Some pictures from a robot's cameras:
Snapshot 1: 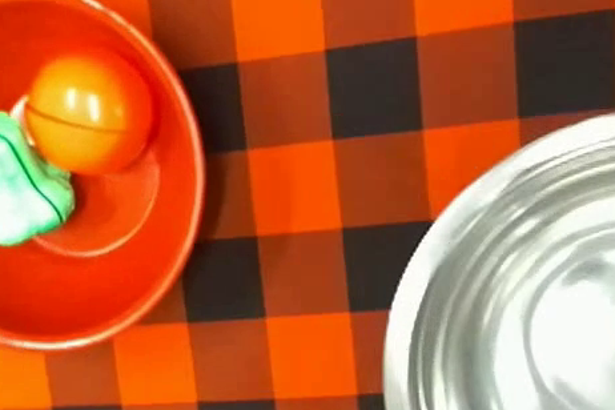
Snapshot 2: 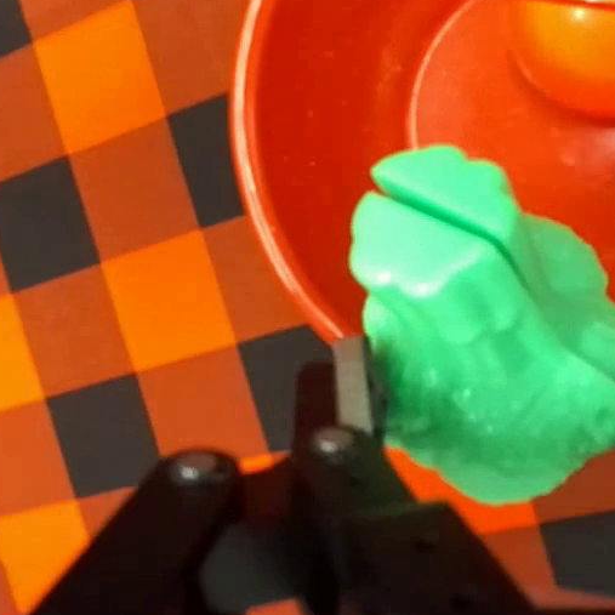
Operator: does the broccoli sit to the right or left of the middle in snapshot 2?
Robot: right
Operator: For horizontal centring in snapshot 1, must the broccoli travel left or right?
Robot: right
